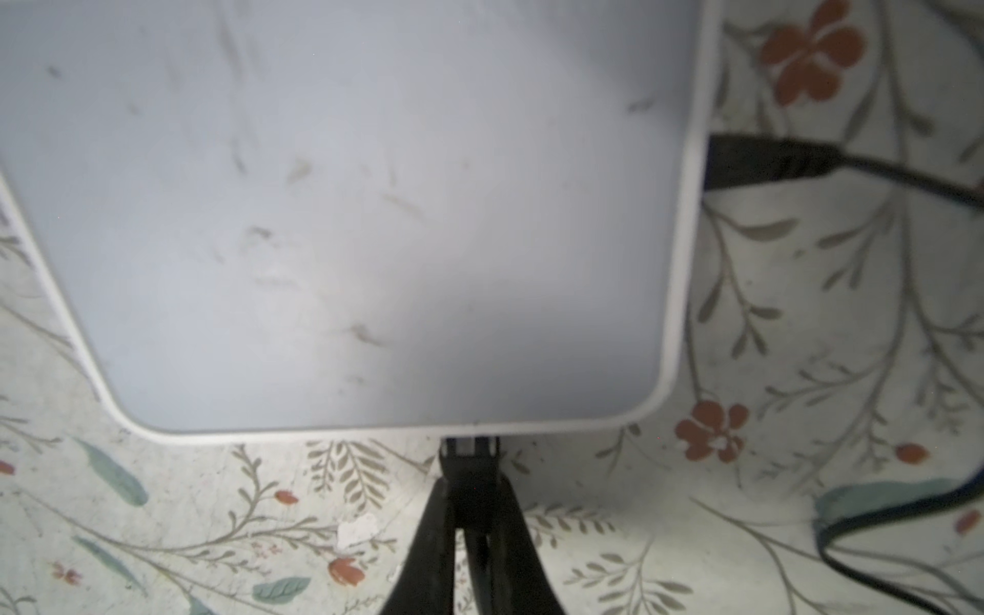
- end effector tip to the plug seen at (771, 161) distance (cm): 9.7
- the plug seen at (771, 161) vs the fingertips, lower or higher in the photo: higher
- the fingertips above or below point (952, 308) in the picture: below
